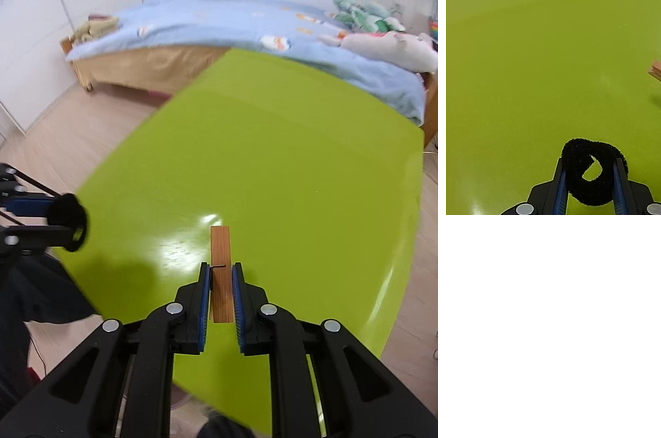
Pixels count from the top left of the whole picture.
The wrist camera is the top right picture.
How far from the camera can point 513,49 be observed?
284mm

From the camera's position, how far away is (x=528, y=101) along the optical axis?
0.812 ft

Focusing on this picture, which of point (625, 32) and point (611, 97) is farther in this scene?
point (625, 32)

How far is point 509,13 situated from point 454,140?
0.20m

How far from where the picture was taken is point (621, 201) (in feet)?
0.26

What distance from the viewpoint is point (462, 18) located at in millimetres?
322

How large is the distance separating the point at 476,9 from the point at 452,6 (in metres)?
0.06

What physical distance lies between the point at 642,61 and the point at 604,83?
0.07 m

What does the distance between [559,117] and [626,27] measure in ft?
0.56

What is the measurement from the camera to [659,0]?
34.0cm

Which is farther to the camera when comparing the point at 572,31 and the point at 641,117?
the point at 572,31

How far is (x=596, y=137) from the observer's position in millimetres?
225

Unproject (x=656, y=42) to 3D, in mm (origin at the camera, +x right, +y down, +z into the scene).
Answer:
(143, -94, 287)

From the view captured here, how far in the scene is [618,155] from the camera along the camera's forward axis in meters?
0.11

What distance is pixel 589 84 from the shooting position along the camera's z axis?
0.835 feet

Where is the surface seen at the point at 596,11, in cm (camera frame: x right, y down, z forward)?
(6.1, -14.6, 31.7)

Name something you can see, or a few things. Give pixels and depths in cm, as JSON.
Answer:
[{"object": "green worktop", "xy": [529, 39], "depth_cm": 29.1}]
